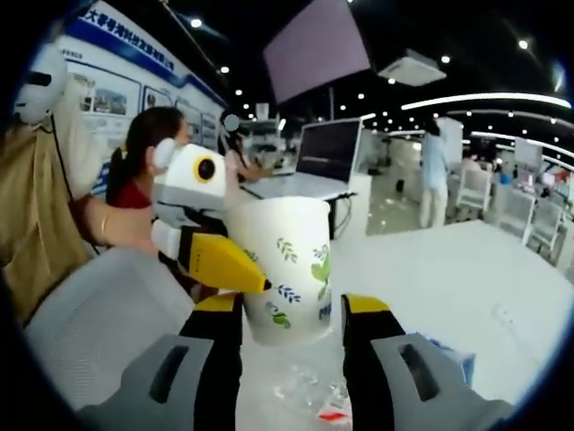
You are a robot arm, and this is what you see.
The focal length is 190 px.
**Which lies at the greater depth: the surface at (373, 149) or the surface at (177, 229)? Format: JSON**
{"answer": "surface at (373, 149)"}

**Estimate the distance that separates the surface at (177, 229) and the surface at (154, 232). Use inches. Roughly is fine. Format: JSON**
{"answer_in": 1}

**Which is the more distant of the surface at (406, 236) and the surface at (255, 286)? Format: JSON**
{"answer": "surface at (406, 236)"}

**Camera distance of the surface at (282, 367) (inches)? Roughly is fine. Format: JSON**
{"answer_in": 8}

